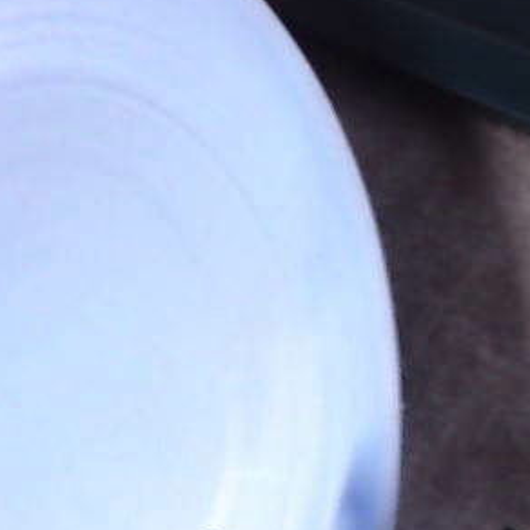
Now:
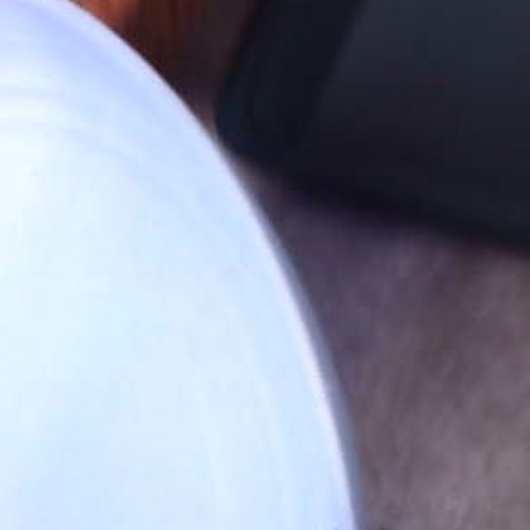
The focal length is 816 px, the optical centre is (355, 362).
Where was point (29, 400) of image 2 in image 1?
out of view
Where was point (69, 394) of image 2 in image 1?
out of view
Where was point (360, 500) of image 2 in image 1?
moved
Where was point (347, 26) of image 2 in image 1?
out of view
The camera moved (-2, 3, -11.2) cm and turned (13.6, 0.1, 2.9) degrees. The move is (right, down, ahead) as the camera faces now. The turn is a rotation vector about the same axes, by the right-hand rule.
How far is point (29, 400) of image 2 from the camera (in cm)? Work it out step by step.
Same point in image 1: out of view, so can't triangulate
Depth: about 16.7 cm
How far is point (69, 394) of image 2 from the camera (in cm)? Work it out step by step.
Same point in image 1: out of view, so can't triangulate
Depth: about 16.0 cm
